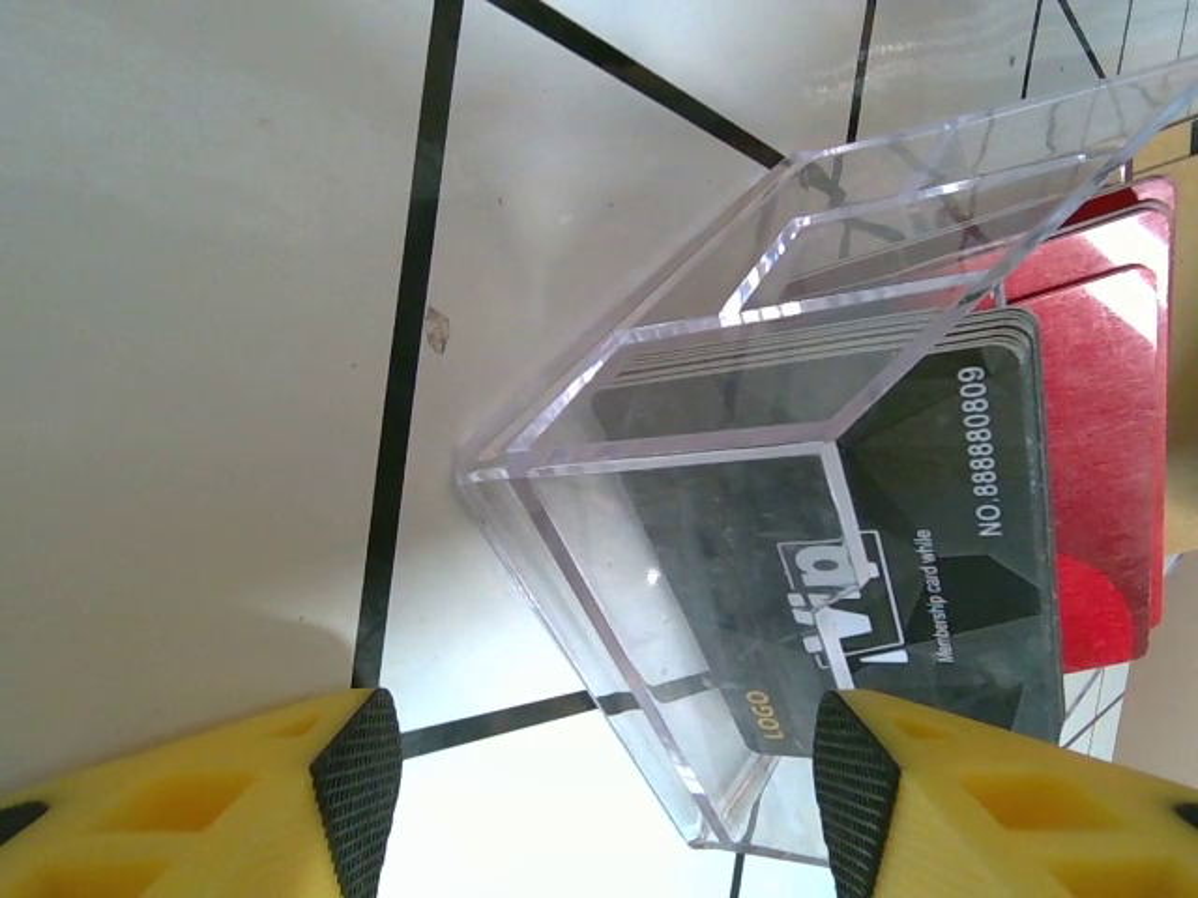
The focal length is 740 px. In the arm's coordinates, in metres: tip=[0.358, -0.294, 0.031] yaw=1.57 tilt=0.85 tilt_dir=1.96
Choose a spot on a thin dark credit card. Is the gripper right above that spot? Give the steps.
Thin dark credit card: pixel (938, 438)
Going straight down, the gripper lands at: (495, 667)
Gap right in the image ≈ 0.041 m
Gap up in the image ≈ 0.035 m
Image right, in the arm's axes = (cos(yaw), sin(yaw)) = (cos(1.57), sin(1.57)) = (0.001, 1.000)
Image up, in the arm's axes = (-sin(yaw), cos(yaw)) = (-1.000, 0.001)
Move = gap right · image right + gap up · image up = 0.041 · (0.001, 1.000) + 0.035 · (-1.000, 0.001) = (-0.035, 0.041) m
New position = tip + move = (0.358, -0.294) + (-0.035, 0.041) = (0.323, -0.253) m
Distance to move = √((-0.035)² + 0.041²) = 0.054 m
Lined up (within 0.02 m)? 0.054 ≥ 0.02, so no
